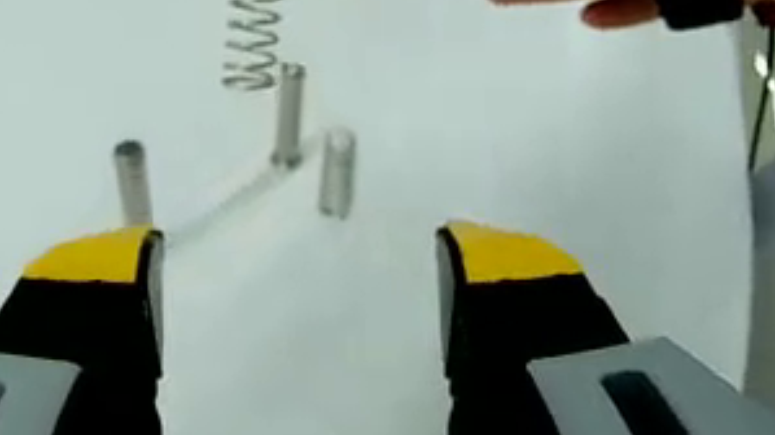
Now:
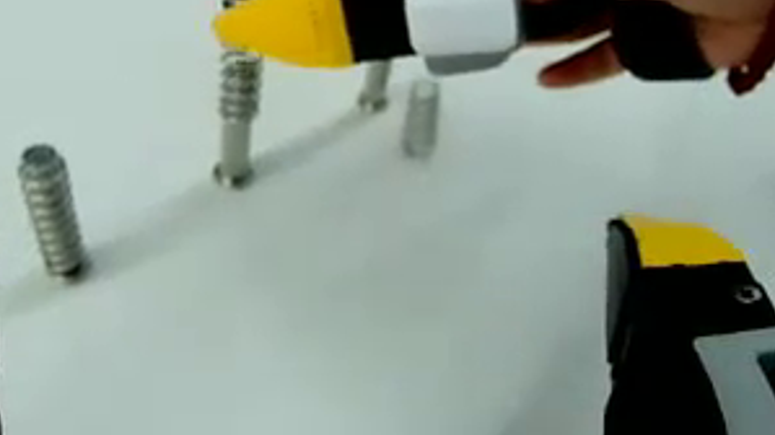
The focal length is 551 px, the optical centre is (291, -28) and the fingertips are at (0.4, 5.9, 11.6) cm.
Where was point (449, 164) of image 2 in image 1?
[368, 218]
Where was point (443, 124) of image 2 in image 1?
[360, 177]
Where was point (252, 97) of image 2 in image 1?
[142, 181]
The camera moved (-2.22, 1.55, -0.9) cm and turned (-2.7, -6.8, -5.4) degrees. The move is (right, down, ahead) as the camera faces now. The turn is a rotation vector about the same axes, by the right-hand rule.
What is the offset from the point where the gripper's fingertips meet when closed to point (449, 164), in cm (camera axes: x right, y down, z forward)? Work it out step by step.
Same point in image 1: (368, 218)
Lens distortion: too large to triangulate
Depth: about 24.4 cm
Right of the camera: about 7.6 cm
Down from the camera: about 9.1 cm
From the fingertips = (right, down, depth) - fingertips = (7.6, 9.1, 24.4) - (0.4, 5.9, 11.6) = (7.2, 3.2, 12.8) cm
Is that point where the fingertips would close? no
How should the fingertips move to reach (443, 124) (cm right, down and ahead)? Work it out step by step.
Same point in image 1: (360, 177)
Lens distortion: too large to triangulate
Depth: about 27.3 cm
Right of the camera: about 8.0 cm
Down from the camera: about 8.0 cm
From the fingertips = (right, down, depth) - fingertips = (8.0, 8.0, 27.3) - (0.4, 5.9, 11.6) = (7.6, 2.1, 15.7) cm
Is that point where the fingertips would close? no
